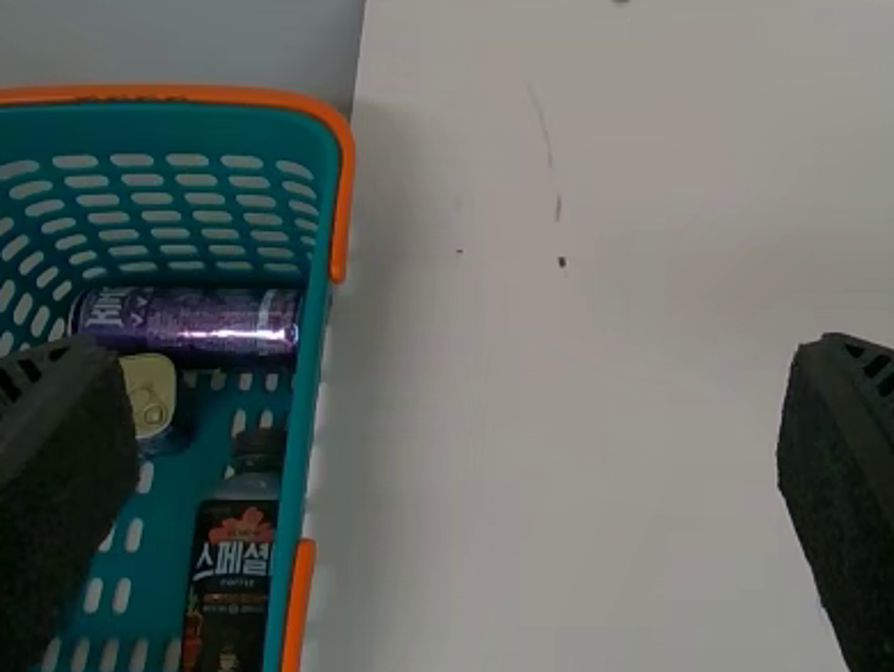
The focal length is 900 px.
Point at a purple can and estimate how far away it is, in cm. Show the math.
Position in the image: (191, 324)
Endpoints: (184, 361), (186, 290)
Span in pixels = sqrt((186 - 184)^2 + (361 - 290)^2) = 71 px
Actual span ≈ 4.7 cm
Distance from the camera = focal length * actual span / span in pixels = 900 * 4.7 / 71 = 59.6 cm
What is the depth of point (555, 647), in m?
0.409
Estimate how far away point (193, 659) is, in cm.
47.6
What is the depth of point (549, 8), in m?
0.587
